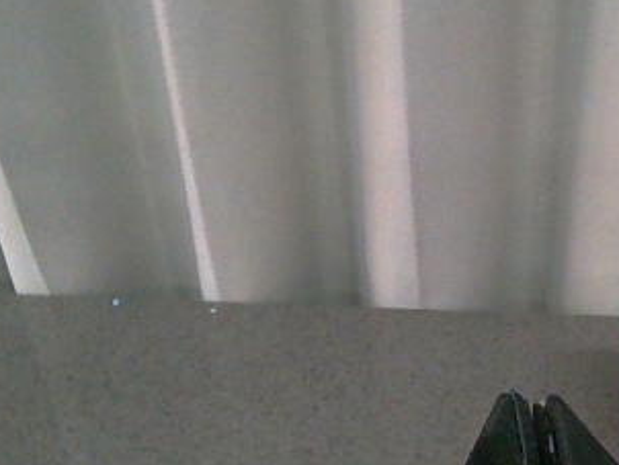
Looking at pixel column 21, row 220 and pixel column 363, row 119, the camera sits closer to pixel column 363, row 119.
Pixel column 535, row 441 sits 85 mm from the camera.
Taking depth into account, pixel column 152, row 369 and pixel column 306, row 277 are 151 mm apart.
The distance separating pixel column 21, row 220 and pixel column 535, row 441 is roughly 650 mm.
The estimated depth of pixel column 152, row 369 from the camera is 617 mm.
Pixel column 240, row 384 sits 591 mm from the camera.
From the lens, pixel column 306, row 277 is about 699 mm away.
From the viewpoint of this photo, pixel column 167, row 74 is 593 mm away.
